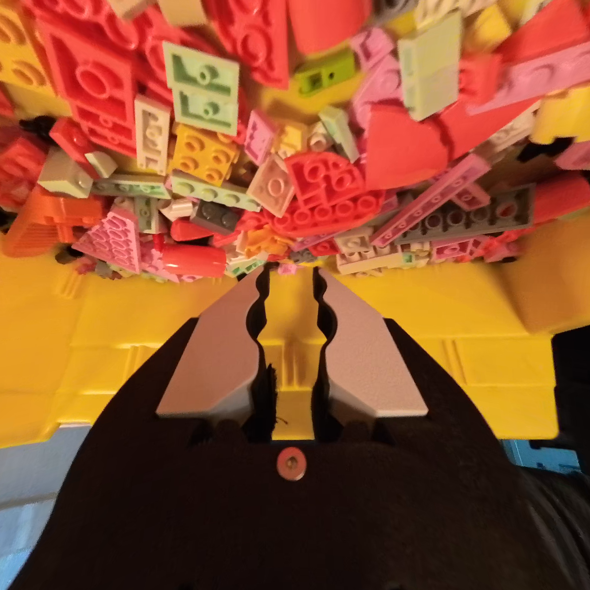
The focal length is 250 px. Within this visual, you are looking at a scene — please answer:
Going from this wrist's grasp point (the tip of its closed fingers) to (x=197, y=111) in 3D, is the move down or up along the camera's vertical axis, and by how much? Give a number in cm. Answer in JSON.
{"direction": "up", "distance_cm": 3.4}

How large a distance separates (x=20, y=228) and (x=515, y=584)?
0.17 m

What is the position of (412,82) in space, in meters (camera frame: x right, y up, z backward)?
(0.028, 0.051, -0.059)

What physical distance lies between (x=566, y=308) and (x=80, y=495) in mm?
189

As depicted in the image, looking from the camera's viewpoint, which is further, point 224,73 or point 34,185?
point 34,185

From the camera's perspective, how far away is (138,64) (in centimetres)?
5.9

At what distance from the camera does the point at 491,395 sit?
5.25 inches

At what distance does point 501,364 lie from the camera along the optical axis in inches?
5.40

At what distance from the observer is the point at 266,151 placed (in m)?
0.07

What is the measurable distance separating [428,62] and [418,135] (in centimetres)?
1.7

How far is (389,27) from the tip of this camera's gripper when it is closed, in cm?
10.8

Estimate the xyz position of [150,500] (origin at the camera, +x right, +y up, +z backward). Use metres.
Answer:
(-0.026, -0.037, -0.045)

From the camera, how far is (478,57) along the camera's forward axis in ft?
0.17

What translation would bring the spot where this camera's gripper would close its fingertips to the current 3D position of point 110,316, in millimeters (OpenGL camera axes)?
(-116, -28, -2)

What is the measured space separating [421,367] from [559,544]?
0.31 meters

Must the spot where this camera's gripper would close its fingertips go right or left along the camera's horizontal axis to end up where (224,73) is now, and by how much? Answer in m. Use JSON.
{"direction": "left", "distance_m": 0.017}

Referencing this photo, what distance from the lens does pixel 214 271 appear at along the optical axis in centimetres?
12.8

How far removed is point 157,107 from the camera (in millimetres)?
65

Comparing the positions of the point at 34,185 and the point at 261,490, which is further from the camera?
the point at 34,185

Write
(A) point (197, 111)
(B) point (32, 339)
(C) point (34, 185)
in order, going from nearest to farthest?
(A) point (197, 111) → (C) point (34, 185) → (B) point (32, 339)

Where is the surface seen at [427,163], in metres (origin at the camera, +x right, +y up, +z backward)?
(0.041, 0.041, -0.078)

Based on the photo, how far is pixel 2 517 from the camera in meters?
1.65

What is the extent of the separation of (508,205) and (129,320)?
0.659 feet

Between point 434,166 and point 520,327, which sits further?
point 520,327

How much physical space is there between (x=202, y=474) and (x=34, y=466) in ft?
9.30

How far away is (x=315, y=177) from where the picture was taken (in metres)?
0.08

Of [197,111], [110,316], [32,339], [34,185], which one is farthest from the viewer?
[110,316]
